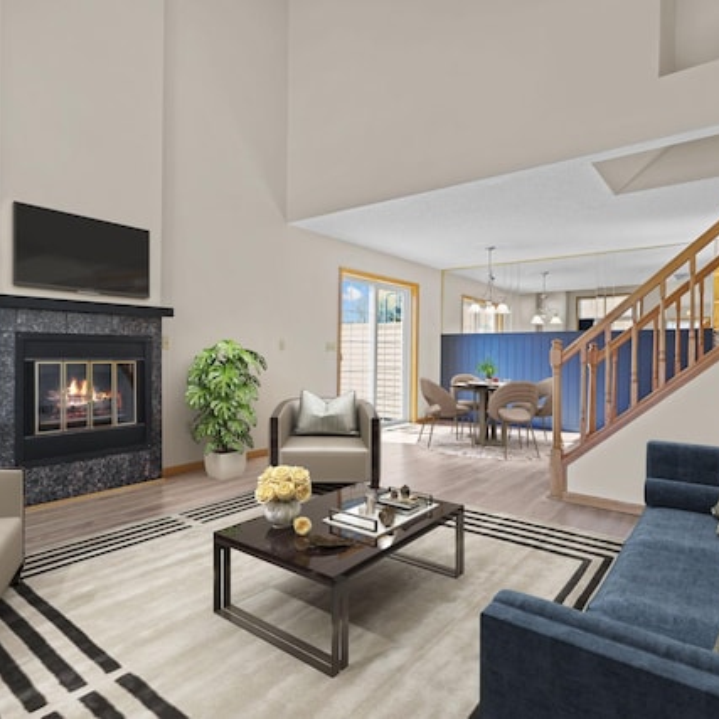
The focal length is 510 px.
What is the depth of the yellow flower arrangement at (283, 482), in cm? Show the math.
Opposite edges: (254, 490), (312, 487)
Actual span ~ 26.9 cm
Span in pixels = sqrt((312 - 254)**2 + (490 - 487)**2) = 58 px
Distance = focal length * actual span / span in pixels = 510 * 26.9 / 58 = 236.5 cm
